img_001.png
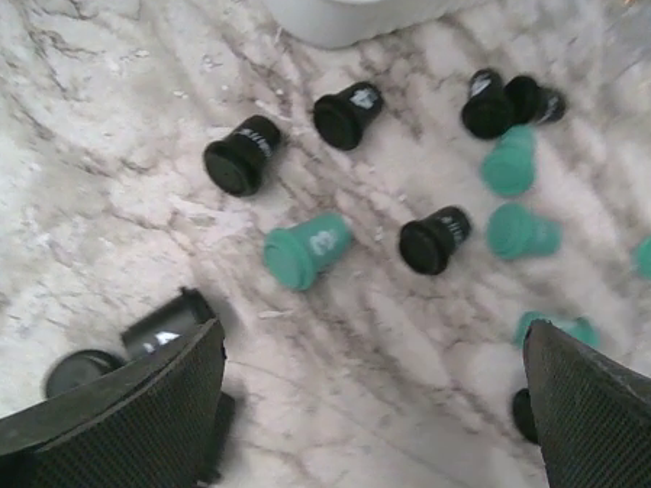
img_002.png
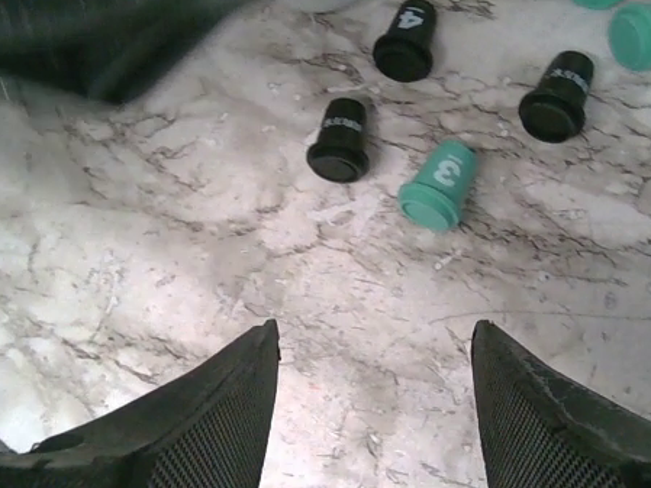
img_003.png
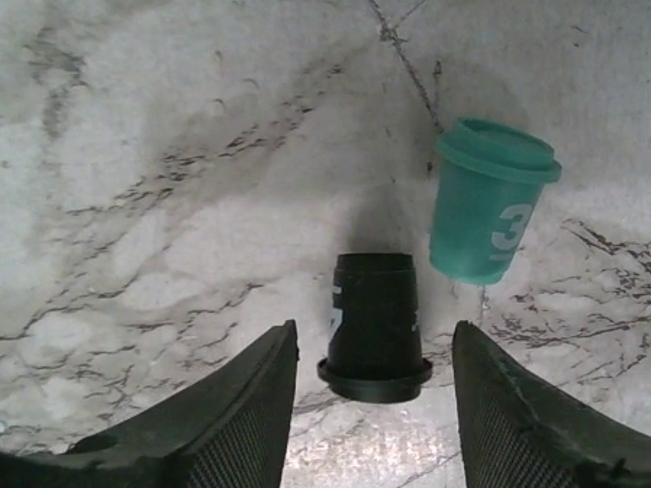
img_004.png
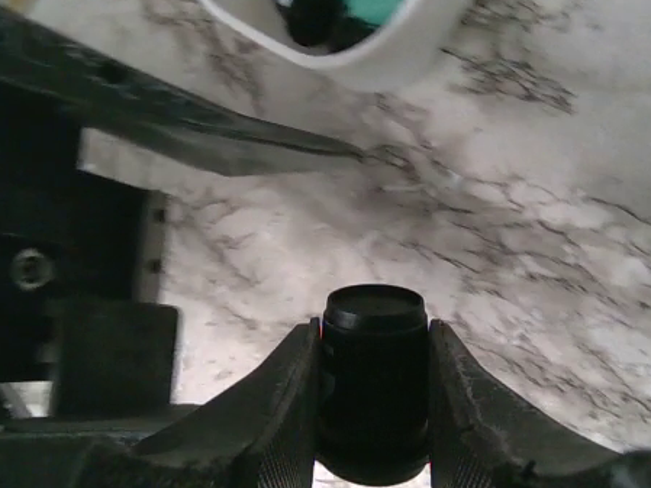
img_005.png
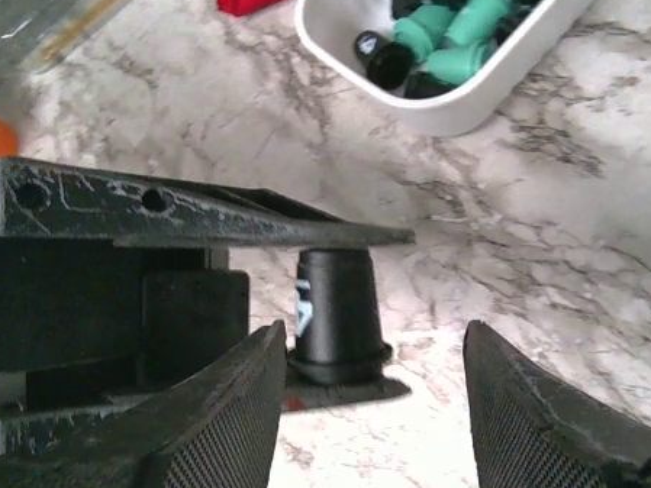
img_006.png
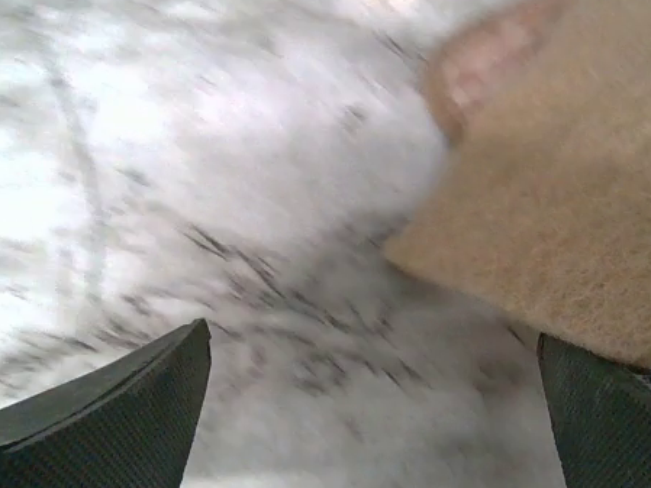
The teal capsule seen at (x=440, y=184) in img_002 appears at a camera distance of 29.5 cm.
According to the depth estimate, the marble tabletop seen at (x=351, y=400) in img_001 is 32.0 cm from the camera.
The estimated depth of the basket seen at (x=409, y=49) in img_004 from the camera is 30.2 cm.
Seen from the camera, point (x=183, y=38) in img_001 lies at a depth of 36.7 cm.
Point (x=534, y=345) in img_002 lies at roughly 28.8 cm from the camera.
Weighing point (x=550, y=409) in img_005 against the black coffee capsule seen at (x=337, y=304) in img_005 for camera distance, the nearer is point (x=550, y=409) in img_005.
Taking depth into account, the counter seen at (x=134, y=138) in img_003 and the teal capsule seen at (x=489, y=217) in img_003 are 11.5 cm apart.
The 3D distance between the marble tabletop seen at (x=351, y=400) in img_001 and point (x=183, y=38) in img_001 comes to 24.3 cm.
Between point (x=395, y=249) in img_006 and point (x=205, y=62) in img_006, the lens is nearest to point (x=395, y=249) in img_006.
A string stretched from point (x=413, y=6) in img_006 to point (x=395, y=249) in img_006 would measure 10.3 cm.
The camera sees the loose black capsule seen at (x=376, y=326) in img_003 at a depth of 16.7 cm.
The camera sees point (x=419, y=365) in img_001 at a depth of 33.7 cm.
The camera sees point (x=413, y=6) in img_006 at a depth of 22.4 cm.
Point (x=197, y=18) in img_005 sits 55.0 cm from the camera.
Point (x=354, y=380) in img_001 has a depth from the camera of 32.4 cm.
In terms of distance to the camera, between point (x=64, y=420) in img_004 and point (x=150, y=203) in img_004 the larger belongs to point (x=150, y=203) in img_004.
